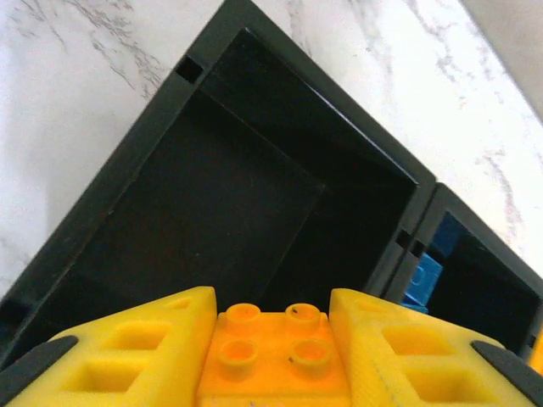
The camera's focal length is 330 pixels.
[request] Let me know the depth of the spot at pixel 508,93.
[reply] 29.4 centimetres
[request] The spot at pixel 180,356 or the spot at pixel 471,270: which one is nearer the camera?
[reply] the spot at pixel 180,356
[request] closer to camera: the spot at pixel 186,151 or the spot at pixel 137,124?
[reply] the spot at pixel 137,124
[request] Of the two, the spot at pixel 535,261 and the spot at pixel 243,327, which one is farther back?
[reply] the spot at pixel 535,261
